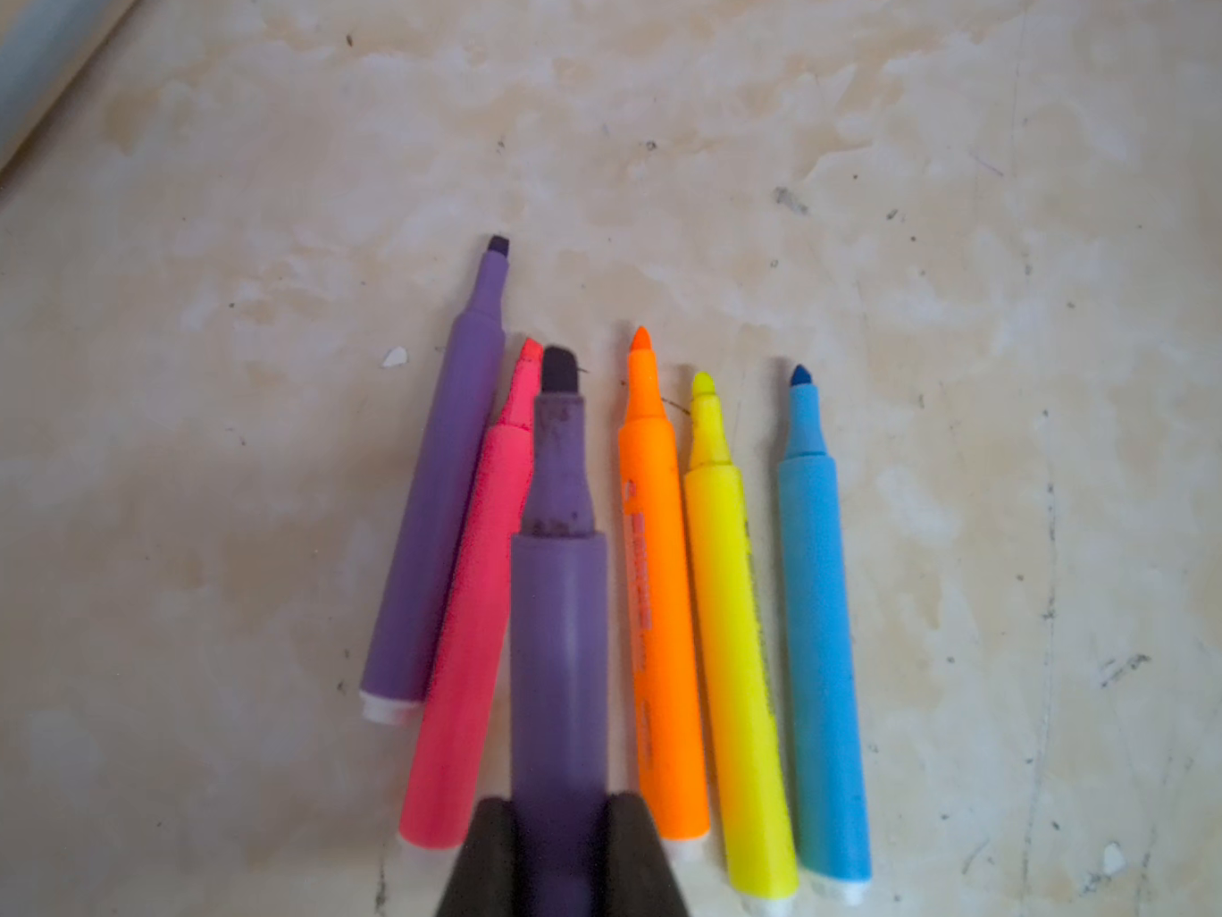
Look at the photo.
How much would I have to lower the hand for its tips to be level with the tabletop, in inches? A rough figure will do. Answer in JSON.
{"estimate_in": 2}
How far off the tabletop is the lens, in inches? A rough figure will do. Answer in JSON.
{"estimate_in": 6}
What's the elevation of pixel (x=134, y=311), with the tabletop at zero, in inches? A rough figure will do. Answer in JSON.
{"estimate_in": 0}
